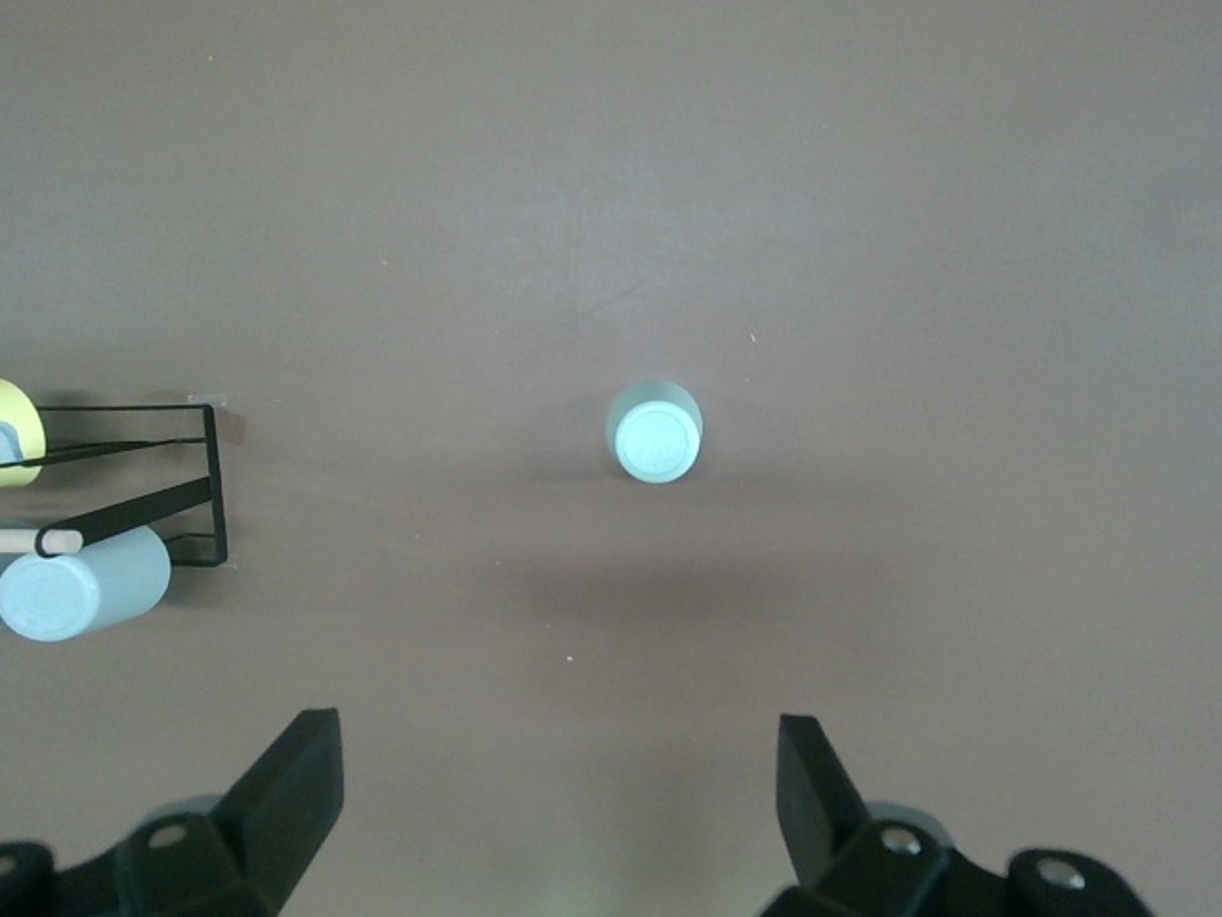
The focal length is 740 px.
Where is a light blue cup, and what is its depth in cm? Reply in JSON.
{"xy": [65, 597], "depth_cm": 44.8}
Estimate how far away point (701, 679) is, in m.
0.616
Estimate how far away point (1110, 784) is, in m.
0.623
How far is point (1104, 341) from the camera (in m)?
0.562
